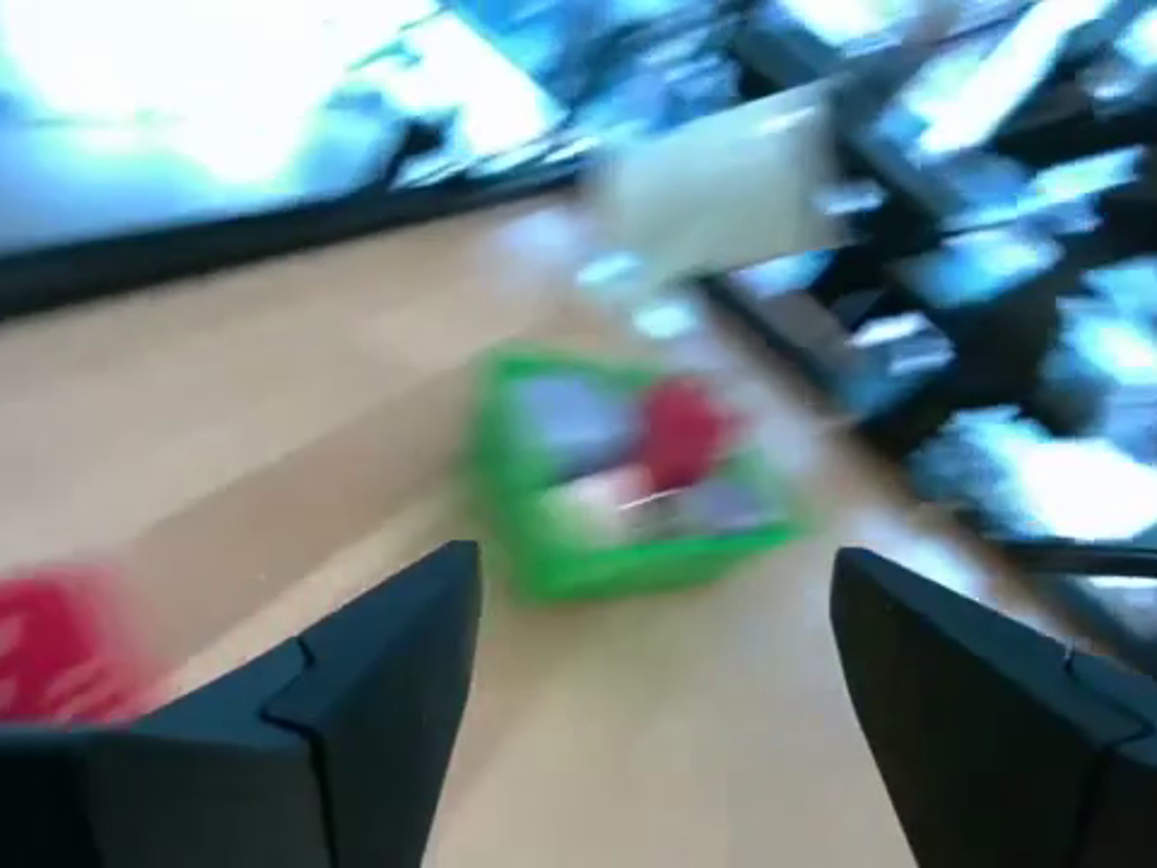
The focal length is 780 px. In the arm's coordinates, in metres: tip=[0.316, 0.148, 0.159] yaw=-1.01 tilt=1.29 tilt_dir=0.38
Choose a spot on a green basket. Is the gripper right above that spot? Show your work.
Green basket: at (565, 567)
Where the gripper would land: below the image
Gap right in the image ≈ 0.068 m
Gap up in the image ≈ 0.143 m
Image right, in the arm's axes = (cos(yaw), sin(yaw)) = (cos(-1.01), sin(-1.01)) = (0.532, -0.847)
Image up, in the arm's axes = (-sin(yaw), cos(yaw)) = (0.847, 0.532)
Move = gap right × image right + gap up × image up = 0.068 × (0.532, -0.847) + 0.143 × (0.847, 0.532) = (0.157, 0.018) m
Goal = tip + move = (0.316, 0.148) + (0.157, 0.018) = (0.473, 0.166) m
Distance to move = √(0.157² + 0.018²) = 0.158 m
Lined up (within 0.02 m)? 0.158 ≥ 0.02, so no
